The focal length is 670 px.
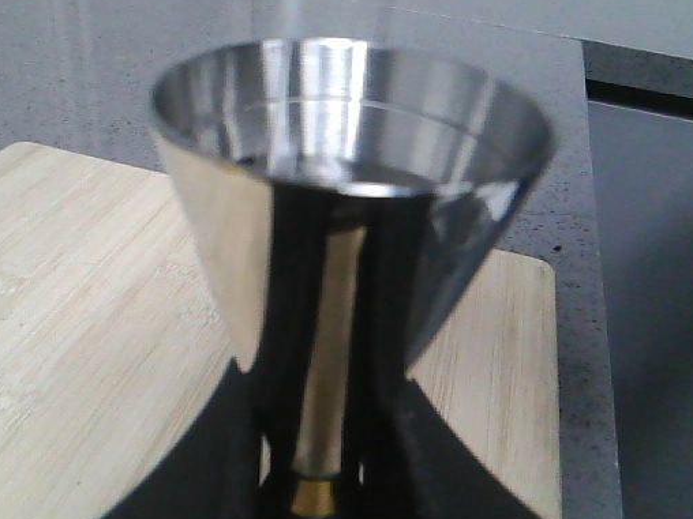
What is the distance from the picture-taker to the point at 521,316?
0.278m

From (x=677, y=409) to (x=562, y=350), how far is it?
649 millimetres

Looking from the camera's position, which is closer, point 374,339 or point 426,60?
point 374,339

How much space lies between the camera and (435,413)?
3.50 inches

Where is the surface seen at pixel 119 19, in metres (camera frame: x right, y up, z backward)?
(-0.204, 0.216, -0.588)

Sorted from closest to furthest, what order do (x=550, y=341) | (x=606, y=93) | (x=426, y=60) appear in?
(x=426, y=60) → (x=550, y=341) → (x=606, y=93)

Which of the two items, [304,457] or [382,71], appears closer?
[304,457]

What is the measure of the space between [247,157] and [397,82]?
29 millimetres

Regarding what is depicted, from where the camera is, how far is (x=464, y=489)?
72 millimetres

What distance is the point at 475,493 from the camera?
0.072m

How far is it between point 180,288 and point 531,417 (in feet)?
0.454

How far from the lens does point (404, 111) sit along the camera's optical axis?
0.112 metres

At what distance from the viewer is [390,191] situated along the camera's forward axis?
0.062 meters

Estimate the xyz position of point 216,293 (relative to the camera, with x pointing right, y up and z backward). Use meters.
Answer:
(-0.016, -0.004, -0.083)

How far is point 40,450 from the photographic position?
20.1 cm

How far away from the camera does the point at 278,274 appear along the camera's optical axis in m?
0.070

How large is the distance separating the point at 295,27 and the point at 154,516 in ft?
2.009

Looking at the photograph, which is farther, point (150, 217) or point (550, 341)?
point (150, 217)

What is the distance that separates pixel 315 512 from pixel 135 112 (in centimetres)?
39.5

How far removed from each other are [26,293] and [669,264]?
69.0cm

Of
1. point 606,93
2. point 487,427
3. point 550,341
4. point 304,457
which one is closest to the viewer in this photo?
point 304,457

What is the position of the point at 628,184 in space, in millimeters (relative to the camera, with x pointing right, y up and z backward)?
(298, 80, -727)

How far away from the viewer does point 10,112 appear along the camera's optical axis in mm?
418
